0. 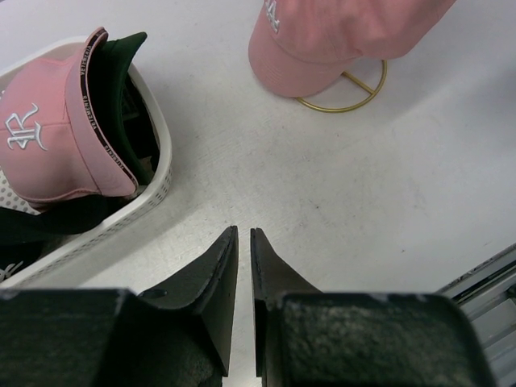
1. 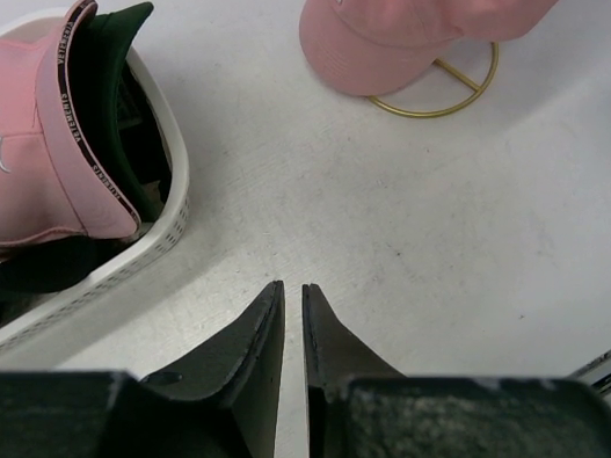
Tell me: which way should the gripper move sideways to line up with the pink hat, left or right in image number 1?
Left.

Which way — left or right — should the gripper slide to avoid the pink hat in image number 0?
Right.

